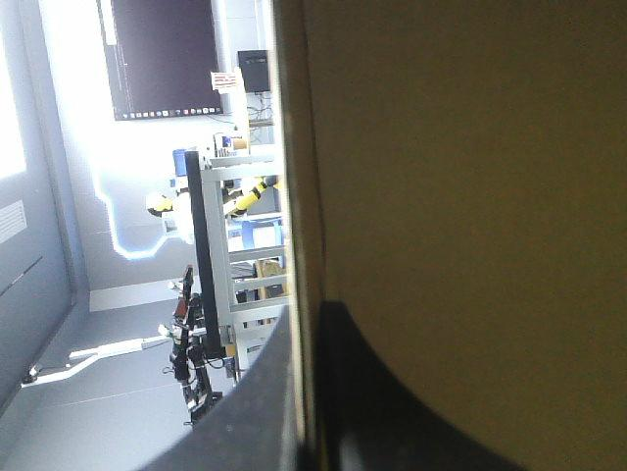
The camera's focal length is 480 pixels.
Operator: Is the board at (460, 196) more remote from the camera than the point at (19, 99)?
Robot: No.
